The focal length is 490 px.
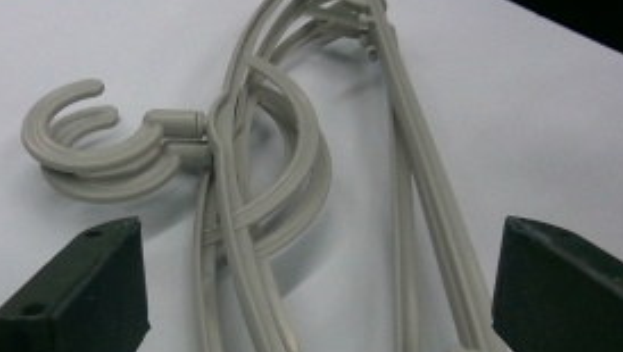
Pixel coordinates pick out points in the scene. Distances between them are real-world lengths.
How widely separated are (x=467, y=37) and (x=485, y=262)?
0.834ft

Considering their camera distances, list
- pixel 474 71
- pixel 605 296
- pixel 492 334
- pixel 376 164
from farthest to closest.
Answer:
pixel 474 71 → pixel 376 164 → pixel 492 334 → pixel 605 296

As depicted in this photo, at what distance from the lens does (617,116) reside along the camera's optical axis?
391 mm

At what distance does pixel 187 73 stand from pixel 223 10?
0.321ft

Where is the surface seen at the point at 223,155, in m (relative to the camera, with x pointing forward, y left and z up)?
(0.214, 0.038, 0.009)

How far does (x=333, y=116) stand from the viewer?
12.50 inches

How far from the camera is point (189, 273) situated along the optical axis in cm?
20.9

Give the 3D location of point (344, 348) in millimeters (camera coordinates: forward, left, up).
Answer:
(199, -13, -71)

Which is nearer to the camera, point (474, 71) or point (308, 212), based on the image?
point (308, 212)

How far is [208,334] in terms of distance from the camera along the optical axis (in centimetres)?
18.6

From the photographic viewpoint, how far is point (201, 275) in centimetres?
20.0

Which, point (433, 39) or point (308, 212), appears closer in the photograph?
point (308, 212)

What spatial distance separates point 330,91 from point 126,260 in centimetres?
26.7

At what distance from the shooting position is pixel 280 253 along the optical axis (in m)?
0.23

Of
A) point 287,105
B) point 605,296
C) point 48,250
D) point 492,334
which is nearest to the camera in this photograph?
point 605,296

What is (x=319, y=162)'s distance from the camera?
0.24 m

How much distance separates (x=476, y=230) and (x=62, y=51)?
274mm

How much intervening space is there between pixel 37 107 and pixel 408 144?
0.600 feet

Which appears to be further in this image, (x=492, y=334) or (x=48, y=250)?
(x=48, y=250)

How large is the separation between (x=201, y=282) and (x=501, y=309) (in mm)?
126

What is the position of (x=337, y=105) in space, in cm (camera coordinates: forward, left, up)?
(32.8, -1.6, 4.6)

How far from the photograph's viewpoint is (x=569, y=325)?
8.5 cm

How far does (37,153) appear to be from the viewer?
205 millimetres
